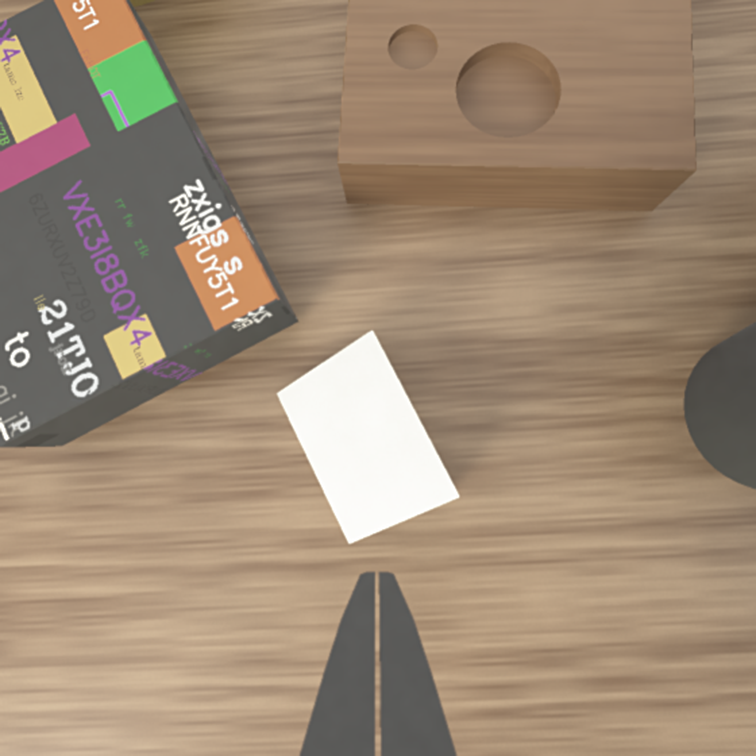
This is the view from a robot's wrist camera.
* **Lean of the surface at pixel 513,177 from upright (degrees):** 0
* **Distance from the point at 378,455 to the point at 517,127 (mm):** 138
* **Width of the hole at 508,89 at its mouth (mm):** 39
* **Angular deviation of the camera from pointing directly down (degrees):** 8
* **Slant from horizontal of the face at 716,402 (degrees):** 81
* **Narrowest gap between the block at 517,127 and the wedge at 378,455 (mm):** 62
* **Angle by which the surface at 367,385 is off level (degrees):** 26
